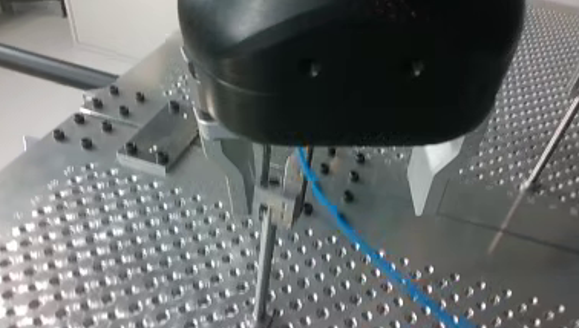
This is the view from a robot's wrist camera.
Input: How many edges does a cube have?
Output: Twelve edges
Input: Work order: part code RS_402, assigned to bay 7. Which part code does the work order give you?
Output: The work order gives the part code RS_402.
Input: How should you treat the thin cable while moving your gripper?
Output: Move slowly and keep the cable slack so that it doesn't snag or get pulled tight.
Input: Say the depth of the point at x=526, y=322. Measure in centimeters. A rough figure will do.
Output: Approx. 33 cm
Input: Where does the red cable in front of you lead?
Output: The cable is blue, not red, and it runs down toward the bottom right of the view.
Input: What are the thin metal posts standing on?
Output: The thin metal posts are standing on the metal surface with many holes in it.
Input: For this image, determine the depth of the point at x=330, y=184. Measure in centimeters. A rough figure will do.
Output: Approx. 43 cm
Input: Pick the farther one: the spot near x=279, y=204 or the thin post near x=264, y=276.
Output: The thin post
